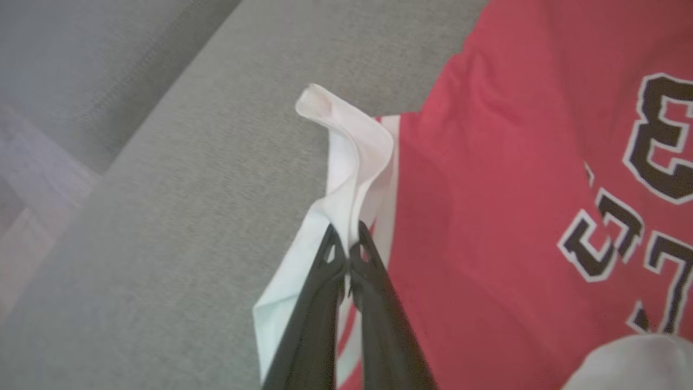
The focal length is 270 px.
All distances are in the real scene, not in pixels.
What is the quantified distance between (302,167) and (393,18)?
5.03 inches

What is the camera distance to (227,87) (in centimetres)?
19.9

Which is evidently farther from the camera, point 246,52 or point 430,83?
point 246,52

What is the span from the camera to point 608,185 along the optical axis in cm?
12.6

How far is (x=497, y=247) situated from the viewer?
11.7 cm

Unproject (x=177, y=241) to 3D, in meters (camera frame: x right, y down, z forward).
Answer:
(-0.104, 0.022, 0.161)

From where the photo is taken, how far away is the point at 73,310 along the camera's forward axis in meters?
0.163

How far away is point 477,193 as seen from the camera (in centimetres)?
12.3

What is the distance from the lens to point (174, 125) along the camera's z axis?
20.2 cm

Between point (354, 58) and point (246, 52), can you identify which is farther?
point (246, 52)

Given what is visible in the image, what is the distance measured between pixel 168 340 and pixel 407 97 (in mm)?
196

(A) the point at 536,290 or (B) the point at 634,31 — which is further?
(B) the point at 634,31

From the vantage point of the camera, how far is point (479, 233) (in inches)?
4.72

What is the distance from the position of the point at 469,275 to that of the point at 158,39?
1.347 feet

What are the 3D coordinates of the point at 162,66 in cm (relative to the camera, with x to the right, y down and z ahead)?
(-22.4, -17.1, 31.3)

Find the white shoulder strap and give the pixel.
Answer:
(352, 163)

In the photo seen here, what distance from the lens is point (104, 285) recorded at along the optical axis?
163 millimetres

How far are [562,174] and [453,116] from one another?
0.175ft
